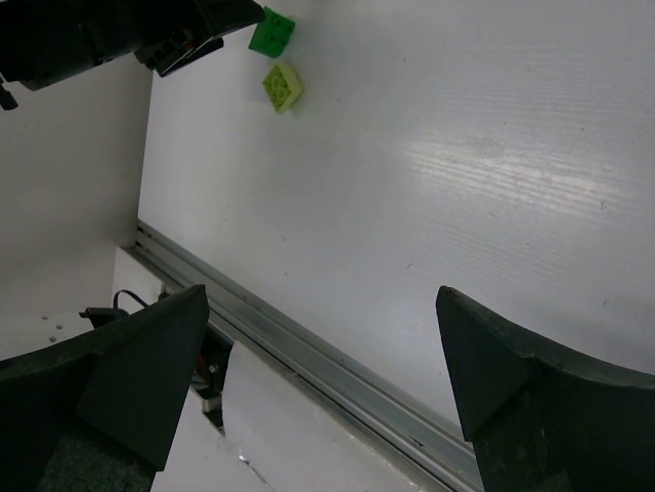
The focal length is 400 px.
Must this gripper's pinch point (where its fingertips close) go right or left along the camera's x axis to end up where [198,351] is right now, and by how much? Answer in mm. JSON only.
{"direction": "left", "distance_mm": 43}

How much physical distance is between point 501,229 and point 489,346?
0.218 meters

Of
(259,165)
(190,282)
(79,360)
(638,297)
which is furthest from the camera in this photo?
(190,282)

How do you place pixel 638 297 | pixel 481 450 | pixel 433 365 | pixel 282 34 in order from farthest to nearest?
pixel 282 34
pixel 433 365
pixel 638 297
pixel 481 450

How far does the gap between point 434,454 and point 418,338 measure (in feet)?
0.333

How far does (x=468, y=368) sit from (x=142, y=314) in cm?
9.3

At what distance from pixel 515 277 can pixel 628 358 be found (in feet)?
0.271

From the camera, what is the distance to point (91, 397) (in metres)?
0.080

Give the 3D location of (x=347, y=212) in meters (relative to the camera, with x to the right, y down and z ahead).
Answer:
(0.011, -0.030, 0.394)

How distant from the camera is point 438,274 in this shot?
0.331 m

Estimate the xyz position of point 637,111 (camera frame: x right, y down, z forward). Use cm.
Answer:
(18.2, -8.0, 24.1)

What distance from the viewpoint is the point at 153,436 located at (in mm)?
107

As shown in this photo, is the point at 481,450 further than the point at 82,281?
No

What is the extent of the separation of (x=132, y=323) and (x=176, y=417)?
0.039m

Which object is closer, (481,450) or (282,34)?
(481,450)

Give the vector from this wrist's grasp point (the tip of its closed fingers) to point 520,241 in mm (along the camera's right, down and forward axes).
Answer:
(138, -20, 139)

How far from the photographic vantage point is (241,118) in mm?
504

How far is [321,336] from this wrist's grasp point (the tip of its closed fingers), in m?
0.286

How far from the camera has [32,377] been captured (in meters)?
0.066

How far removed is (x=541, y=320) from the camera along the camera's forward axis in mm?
279

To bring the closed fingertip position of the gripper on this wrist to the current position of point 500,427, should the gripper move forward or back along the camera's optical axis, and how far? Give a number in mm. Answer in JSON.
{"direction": "back", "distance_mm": 57}

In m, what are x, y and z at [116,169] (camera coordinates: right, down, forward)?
(-0.400, -0.133, 0.722)

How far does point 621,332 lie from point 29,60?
433mm

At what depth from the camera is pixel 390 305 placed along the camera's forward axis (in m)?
0.363

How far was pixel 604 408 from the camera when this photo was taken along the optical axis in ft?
0.184

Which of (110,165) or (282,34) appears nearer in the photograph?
(282,34)

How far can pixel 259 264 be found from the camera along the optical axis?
1.605ft
